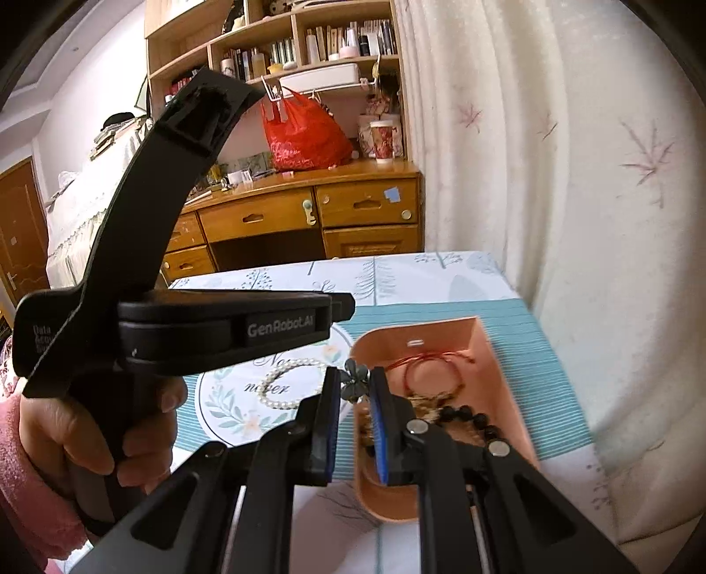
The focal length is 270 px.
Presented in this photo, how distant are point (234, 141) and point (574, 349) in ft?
5.30

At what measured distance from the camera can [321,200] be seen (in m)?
0.85

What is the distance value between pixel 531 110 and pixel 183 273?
133.4 centimetres

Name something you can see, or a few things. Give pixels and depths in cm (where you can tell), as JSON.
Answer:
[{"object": "pearl bracelet", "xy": [287, 382]}, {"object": "red string bracelet", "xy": [434, 366]}, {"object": "similar flower jewel", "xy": [354, 380], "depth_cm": 13.6}, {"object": "pink sleeve", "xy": [17, 468]}, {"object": "black bead bracelet", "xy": [474, 417]}]

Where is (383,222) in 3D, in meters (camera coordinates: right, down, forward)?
(0.098, -0.276, 0.884)

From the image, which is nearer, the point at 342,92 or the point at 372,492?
the point at 372,492

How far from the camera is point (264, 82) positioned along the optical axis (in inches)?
30.64

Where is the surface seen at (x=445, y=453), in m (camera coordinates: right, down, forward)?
(0.025, 0.041, 0.062)

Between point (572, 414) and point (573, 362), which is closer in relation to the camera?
point (572, 414)

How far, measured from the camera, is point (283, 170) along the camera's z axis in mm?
1000

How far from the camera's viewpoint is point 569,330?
0.22 m

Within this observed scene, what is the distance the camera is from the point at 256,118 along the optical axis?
3.631ft

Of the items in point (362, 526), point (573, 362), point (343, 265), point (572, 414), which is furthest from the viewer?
point (343, 265)

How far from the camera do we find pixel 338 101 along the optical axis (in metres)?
1.02

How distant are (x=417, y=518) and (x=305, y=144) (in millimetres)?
1058

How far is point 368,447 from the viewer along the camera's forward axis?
18.9 cm

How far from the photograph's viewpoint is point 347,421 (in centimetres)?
23.8

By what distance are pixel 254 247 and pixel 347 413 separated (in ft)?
3.04
